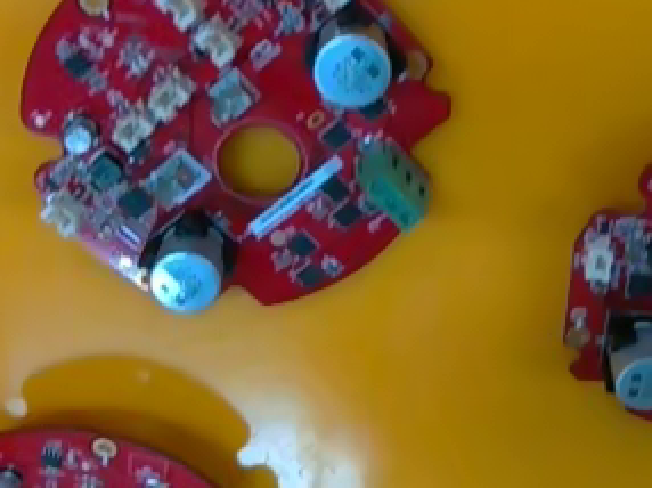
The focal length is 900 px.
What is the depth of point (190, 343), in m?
0.231
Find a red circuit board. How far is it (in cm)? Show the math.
Position in the image: (110, 51)
Edges: (24, 91), (421, 137)
Span in pixels = sqrt((421 - 24)^2 + (137 - 91)^2) = 400 px
Actual span: about 8.8 cm
Depth = focal length * actual span / span in pixels = 900 * 8.8 / 400 = 19.8 cm
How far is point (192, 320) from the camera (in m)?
0.229
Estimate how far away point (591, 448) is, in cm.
24.4
